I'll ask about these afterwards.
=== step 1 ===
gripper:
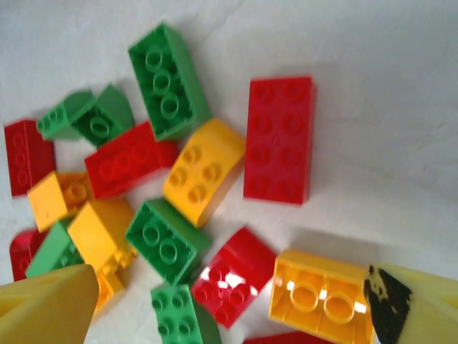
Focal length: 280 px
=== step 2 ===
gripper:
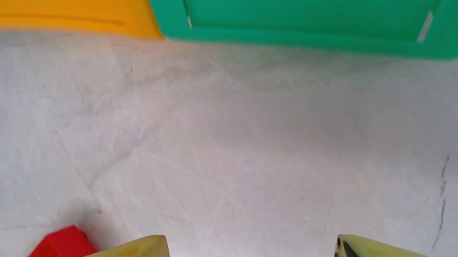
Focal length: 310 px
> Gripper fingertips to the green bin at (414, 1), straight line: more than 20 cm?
no
